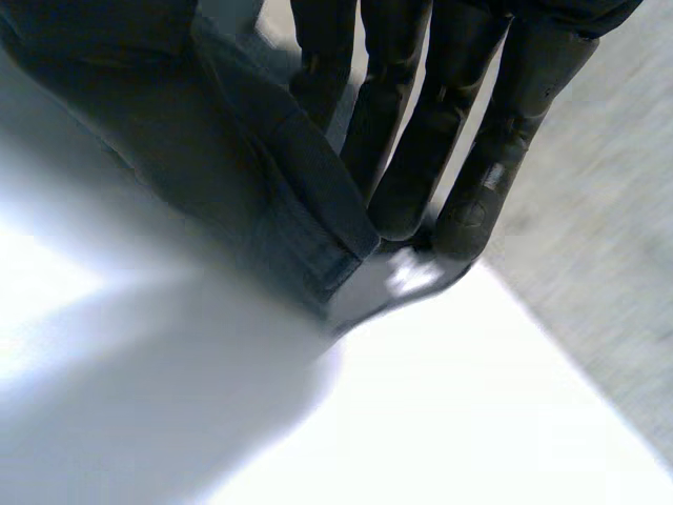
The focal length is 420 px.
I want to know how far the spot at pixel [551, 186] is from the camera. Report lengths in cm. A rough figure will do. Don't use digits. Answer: fifty-one centimetres
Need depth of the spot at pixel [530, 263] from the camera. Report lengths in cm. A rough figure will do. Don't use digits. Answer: fifty-four centimetres
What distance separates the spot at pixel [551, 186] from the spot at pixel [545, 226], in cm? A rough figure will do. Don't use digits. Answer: five centimetres
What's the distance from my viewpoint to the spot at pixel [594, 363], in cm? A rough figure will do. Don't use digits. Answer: fifty-one centimetres
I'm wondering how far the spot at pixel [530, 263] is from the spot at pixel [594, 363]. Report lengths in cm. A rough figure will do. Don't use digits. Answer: fourteen centimetres
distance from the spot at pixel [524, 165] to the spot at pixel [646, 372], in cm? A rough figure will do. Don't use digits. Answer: twenty-eight centimetres
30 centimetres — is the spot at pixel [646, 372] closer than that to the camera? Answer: no
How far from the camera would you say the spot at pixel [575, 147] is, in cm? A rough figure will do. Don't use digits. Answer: forty-nine centimetres
